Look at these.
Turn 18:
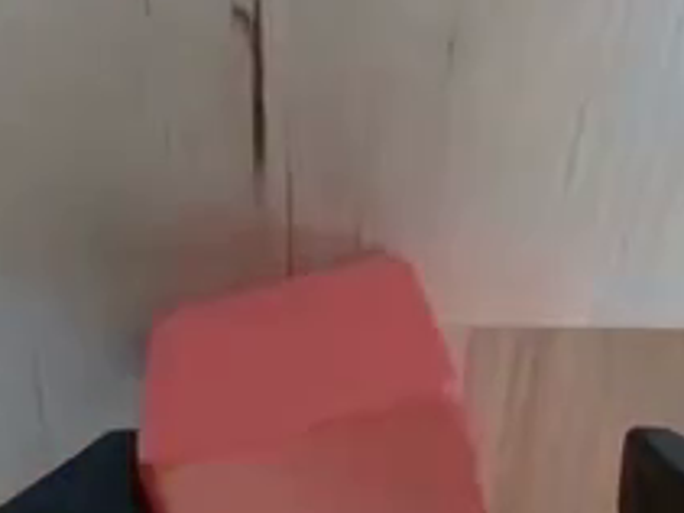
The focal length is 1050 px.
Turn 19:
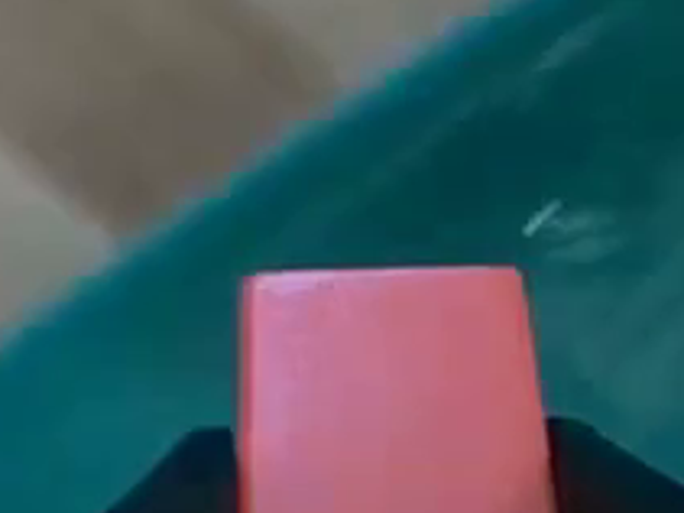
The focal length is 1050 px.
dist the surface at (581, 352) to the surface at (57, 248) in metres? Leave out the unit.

0.093

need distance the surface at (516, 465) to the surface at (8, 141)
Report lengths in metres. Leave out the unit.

0.112

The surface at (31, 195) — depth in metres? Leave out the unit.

0.179

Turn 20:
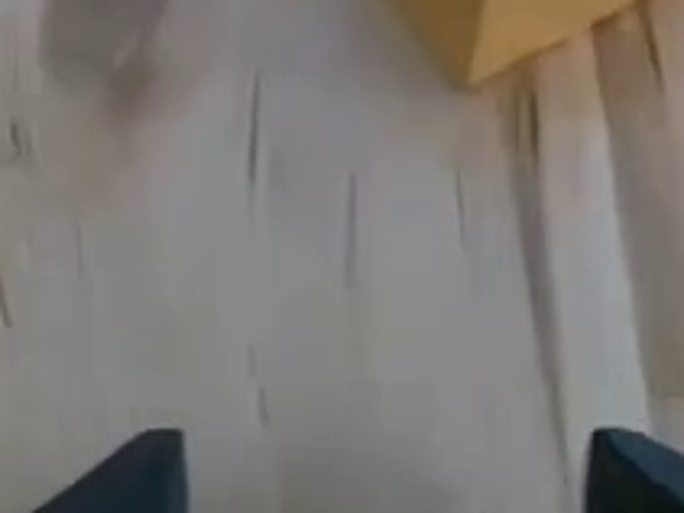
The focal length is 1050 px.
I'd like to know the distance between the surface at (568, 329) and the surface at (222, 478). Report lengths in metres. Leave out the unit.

0.046

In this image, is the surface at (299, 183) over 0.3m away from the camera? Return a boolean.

False

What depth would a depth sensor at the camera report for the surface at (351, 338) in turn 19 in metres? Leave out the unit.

0.108

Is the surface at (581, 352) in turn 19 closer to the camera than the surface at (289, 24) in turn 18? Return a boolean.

False

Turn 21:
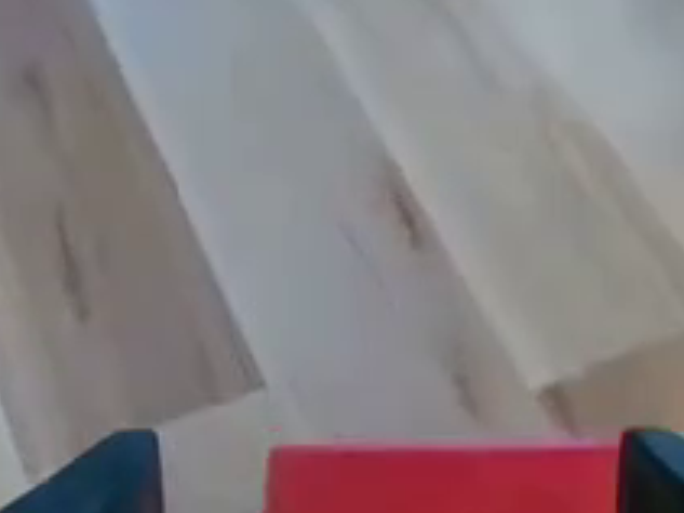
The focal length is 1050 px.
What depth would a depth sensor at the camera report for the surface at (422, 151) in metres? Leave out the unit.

0.221

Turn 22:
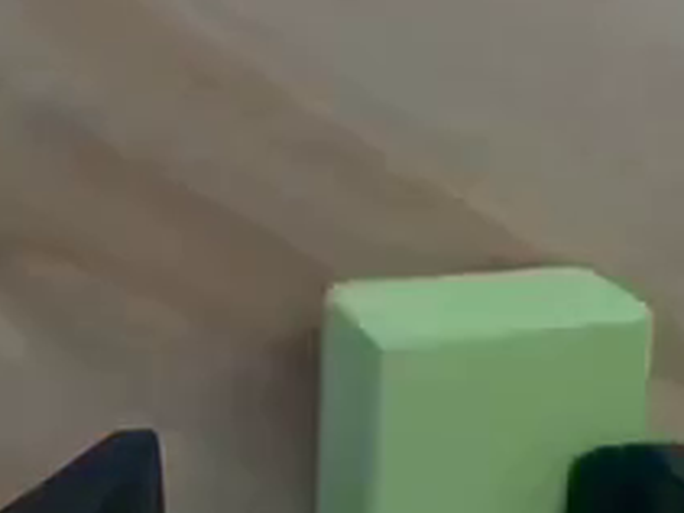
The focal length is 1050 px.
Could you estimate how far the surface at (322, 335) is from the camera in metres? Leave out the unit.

0.116

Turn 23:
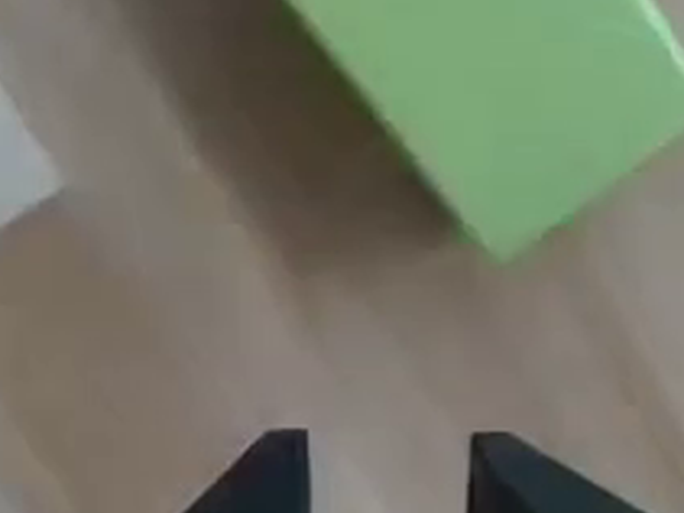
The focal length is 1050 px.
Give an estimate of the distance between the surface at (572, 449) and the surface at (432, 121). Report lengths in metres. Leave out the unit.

0.058

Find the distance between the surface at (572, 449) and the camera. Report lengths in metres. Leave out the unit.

0.144

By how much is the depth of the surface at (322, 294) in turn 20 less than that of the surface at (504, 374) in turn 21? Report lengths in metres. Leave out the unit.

0.061

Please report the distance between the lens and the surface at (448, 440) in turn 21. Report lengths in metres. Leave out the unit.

0.185

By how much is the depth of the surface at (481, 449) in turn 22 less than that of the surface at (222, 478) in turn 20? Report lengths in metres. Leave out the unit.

0.020

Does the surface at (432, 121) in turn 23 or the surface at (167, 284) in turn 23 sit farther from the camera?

surface at (167, 284) in turn 23

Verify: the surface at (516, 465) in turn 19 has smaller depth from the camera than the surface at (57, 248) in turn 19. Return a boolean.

True

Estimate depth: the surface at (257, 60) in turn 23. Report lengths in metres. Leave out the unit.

0.126

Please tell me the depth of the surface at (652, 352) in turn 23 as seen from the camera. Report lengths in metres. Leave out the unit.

0.140

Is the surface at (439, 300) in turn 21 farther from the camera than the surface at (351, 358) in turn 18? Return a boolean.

True

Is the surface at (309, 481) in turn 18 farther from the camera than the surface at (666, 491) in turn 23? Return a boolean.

False

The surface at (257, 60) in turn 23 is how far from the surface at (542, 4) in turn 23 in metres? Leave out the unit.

0.036

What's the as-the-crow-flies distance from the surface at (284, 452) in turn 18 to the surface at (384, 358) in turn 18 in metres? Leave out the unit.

0.014

